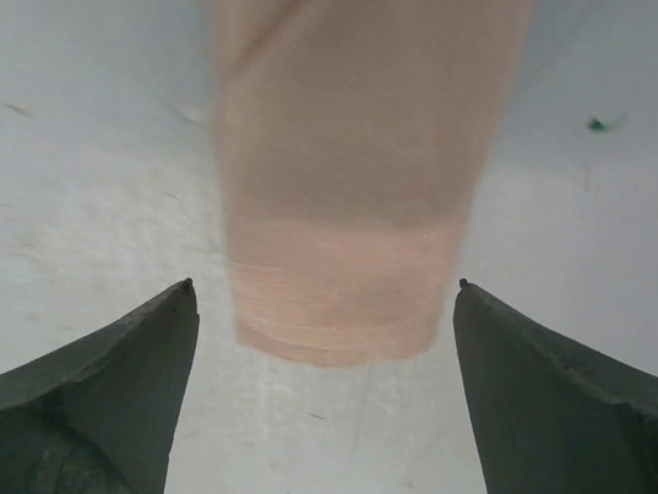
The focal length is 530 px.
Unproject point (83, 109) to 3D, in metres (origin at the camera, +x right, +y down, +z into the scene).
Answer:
(-0.079, -0.044, 0.169)

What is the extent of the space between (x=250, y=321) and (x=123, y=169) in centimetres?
7.4

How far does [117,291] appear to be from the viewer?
0.20 metres

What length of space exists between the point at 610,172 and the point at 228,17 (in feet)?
0.44

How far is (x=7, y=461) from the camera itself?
0.06m

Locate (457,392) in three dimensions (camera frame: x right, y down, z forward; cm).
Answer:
(5.5, 6.2, 22.7)

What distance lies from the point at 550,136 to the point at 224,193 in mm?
111

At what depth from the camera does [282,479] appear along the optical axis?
0.838 feet

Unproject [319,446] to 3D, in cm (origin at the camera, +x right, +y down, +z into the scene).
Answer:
(-0.5, 9.1, 24.4)

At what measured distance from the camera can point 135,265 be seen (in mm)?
197

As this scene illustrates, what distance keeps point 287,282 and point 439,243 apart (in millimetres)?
57

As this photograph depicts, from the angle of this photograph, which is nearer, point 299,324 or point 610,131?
point 610,131

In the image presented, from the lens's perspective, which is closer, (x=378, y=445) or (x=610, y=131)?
(x=610, y=131)

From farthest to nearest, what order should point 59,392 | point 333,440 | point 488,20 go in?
point 333,440, point 488,20, point 59,392

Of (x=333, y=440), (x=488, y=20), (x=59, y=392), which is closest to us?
(x=59, y=392)

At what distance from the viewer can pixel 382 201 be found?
0.580 ft

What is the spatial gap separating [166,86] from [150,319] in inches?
3.34

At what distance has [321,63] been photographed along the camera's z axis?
0.502 feet

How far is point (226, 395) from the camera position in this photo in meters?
0.23

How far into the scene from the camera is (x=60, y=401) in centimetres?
7.4

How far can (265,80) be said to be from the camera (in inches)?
6.17

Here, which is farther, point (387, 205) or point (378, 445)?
point (378, 445)

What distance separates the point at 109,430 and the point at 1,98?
129 mm
